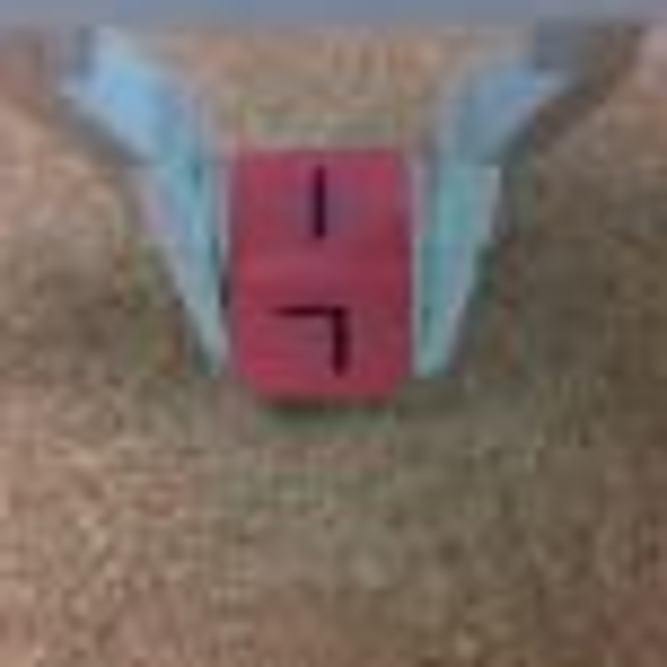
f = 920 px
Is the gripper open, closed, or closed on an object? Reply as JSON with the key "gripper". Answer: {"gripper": "closed on an object"}
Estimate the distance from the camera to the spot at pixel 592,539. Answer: 186 mm.
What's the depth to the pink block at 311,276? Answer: 171 mm.
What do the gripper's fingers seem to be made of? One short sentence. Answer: They seem to be made of pale plastic.
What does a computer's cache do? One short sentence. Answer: It keeps frequently used data close at hand so it can be accessed faster.
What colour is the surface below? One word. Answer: Brown
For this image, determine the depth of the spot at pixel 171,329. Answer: 218 mm.
